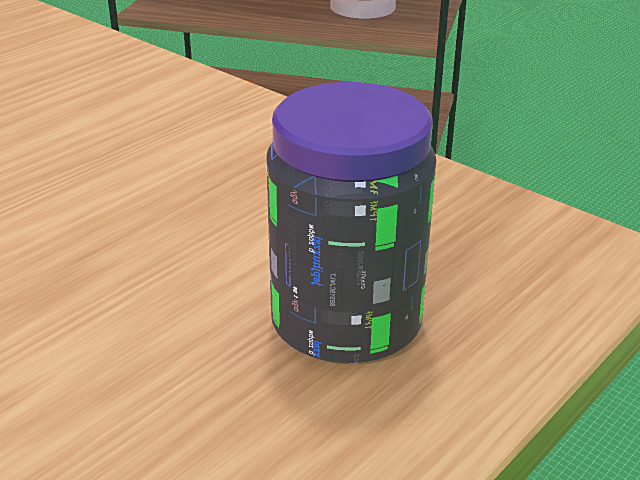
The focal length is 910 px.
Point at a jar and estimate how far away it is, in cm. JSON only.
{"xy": [349, 219], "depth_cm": 36.2}
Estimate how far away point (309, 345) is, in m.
0.405
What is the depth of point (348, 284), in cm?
38.0
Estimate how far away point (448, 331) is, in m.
0.432
